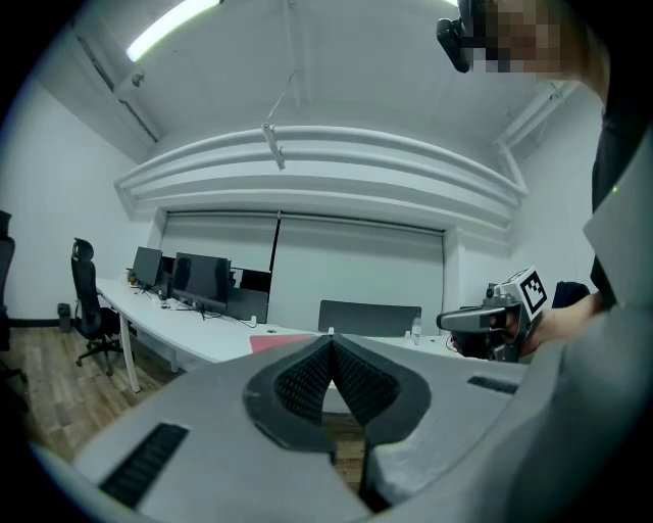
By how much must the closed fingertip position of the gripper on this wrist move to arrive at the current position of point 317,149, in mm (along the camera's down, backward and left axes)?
(-870, -885, 86)

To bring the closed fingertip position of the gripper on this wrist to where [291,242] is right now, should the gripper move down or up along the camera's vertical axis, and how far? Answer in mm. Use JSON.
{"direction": "up", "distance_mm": 228}

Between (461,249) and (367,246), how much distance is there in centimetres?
95.8

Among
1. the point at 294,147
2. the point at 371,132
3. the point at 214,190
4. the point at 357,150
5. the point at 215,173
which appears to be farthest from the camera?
the point at 214,190

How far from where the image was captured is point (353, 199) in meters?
1.31

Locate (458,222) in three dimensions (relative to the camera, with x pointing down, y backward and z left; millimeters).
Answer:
(-390, -1280, -1330)

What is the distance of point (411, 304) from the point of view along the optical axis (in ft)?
4.48

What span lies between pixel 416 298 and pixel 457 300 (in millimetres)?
394

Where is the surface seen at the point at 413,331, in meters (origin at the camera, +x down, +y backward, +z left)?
(0.511, -0.968, -0.611)

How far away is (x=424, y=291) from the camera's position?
1.38 meters

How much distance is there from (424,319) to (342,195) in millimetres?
1439

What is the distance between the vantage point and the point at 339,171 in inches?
49.60

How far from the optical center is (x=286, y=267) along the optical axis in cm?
144.8

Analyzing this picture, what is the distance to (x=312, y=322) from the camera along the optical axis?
1.36 meters

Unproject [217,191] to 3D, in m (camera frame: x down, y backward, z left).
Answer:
(-0.756, -1.401, 1.213)

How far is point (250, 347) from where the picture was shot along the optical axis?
0.70 meters

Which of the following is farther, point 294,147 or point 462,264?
point 462,264

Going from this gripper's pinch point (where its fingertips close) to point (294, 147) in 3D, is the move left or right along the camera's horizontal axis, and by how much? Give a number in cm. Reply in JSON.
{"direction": "left", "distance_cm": 26.5}

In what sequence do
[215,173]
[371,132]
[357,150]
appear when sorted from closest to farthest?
1. [371,132]
2. [357,150]
3. [215,173]

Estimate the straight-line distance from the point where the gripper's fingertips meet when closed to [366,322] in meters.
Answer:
1.10

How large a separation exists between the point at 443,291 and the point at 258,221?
6.841ft

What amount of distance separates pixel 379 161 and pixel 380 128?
35.13 inches

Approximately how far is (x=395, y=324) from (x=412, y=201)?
1.14 meters

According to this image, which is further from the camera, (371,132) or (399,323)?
(399,323)

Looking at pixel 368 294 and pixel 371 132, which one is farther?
pixel 368 294

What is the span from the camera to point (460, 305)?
1.14 m

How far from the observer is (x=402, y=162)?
972mm
